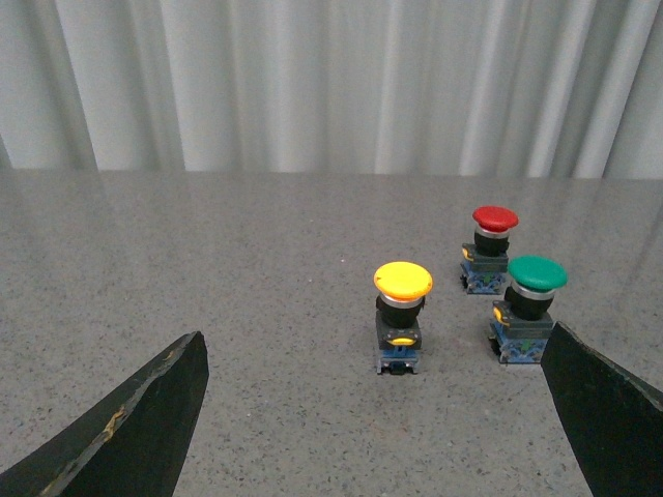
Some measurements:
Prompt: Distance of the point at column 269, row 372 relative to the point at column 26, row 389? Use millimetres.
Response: ~166mm

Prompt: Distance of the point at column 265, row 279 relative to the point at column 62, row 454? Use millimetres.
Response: ~346mm

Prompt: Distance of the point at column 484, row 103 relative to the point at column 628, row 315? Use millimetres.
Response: ~404mm

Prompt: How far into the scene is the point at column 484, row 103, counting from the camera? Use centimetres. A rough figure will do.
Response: Looks like 64cm.

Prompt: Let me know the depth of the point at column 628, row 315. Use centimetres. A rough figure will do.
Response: Maybe 36cm.

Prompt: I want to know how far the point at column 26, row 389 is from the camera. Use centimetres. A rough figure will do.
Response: Roughly 28cm.

